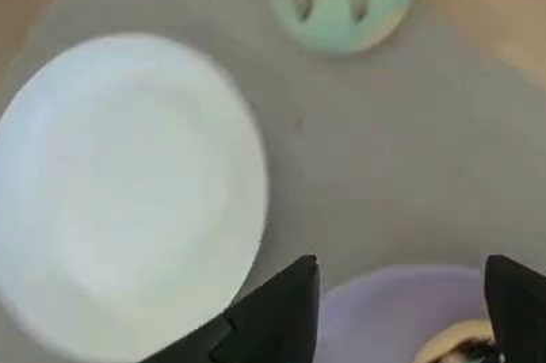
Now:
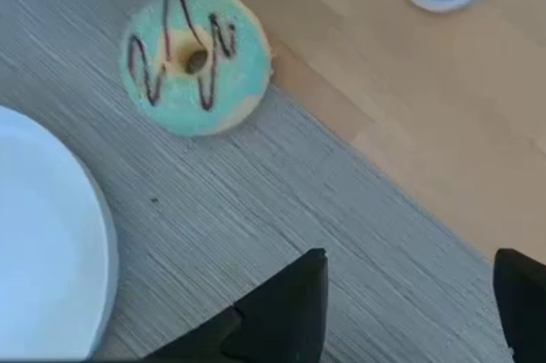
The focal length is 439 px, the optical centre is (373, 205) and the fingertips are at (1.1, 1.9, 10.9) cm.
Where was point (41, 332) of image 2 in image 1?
[193, 263]
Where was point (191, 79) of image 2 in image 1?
out of view
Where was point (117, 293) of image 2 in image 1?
[266, 217]
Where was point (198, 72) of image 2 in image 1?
out of view
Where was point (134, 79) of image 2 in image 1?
out of view
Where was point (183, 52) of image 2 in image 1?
out of view
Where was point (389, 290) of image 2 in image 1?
[540, 192]
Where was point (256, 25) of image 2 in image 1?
out of view
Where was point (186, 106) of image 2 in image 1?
[336, 18]
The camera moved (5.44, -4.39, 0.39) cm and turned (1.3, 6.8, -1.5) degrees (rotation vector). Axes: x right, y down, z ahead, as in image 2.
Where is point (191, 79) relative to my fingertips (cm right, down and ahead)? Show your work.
In image 1: out of view, so can't triangulate
Depth: about 22.7 cm
Right of the camera = (x - centre x) * depth / focal length = (191 - 373) * 22.7 / 439 = -9.4 cm
Down from the camera = (y - centre y) * depth / focal length = (79 - 205) * 22.7 / 439 = -6.5 cm
From the fingertips = (right, down, depth) - fingertips = (-9.4, -6.5, 22.7) - (1.1, 1.9, 10.9) = (-10.5, -8.4, 11.8) cm
Between the fingers? no
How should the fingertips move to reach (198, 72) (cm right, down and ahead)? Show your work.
In image 1: out of view, so can't triangulate
Depth: about 22.8 cm
Right of the camera = (x - centre x) * depth / focal length = (198 - 373) * 22.8 / 439 = -9.1 cm
Down from the camera = (y - centre y) * depth / focal length = (72 - 205) * 22.8 / 439 = -6.9 cm
From the fingertips = (right, down, depth) - fingertips = (-9.1, -6.9, 22.8) - (1.1, 1.9, 10.9) = (-10.2, -8.8, 11.9) cm
Between the fingers? no
